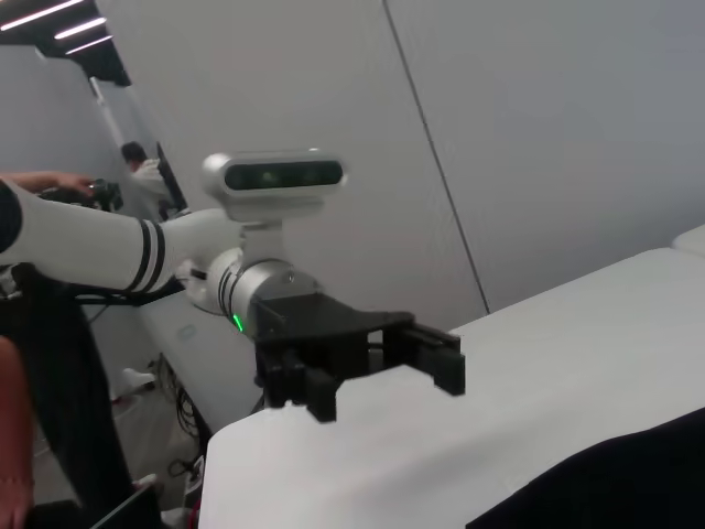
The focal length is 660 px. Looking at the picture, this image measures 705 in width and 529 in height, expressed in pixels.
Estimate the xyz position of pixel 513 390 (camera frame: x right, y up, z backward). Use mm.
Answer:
(142, -114, -613)

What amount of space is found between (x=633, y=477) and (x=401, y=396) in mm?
278

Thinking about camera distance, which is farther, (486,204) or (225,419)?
(225,419)

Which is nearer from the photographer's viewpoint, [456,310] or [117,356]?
[456,310]

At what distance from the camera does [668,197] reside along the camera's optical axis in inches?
34.41

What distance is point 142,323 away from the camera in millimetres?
1761

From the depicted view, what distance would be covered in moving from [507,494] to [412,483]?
0.277 ft

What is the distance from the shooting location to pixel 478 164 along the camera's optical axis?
34.66 inches

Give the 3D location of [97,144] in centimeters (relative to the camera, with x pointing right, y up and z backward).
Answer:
(-135.1, 62.9, -347.7)

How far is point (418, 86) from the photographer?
848 mm

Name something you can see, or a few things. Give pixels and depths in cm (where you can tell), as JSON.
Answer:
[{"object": "shirt", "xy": [617, 485], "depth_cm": 44.1}, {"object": "person", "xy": [138, 165]}]

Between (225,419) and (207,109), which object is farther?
(225,419)

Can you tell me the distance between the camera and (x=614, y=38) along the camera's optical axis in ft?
2.673

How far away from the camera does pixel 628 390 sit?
21.70 inches

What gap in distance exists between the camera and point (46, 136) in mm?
3052

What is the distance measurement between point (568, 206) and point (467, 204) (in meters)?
0.132

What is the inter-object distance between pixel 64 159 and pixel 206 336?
1.803 meters

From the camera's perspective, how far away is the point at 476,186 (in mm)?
891
